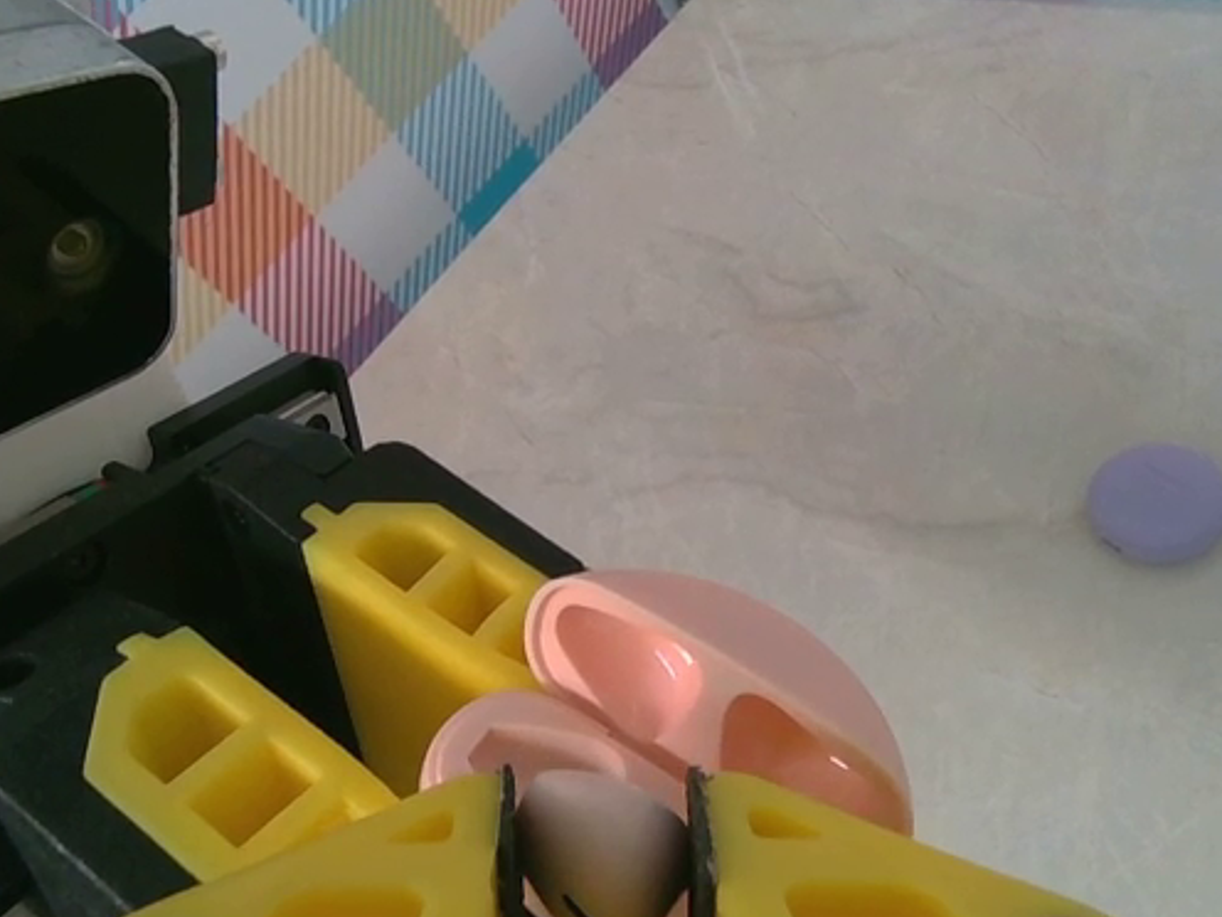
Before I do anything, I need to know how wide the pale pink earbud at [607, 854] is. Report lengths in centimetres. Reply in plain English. The estimated width of the pale pink earbud at [607, 854] is 1.5 centimetres.
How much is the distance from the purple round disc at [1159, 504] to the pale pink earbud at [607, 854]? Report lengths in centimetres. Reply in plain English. Taking depth into account, the purple round disc at [1159, 504] and the pale pink earbud at [607, 854] are 36.7 centimetres apart.
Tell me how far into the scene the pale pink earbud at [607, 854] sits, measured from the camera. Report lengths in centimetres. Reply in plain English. The image puts the pale pink earbud at [607, 854] at a depth of 8.2 centimetres.
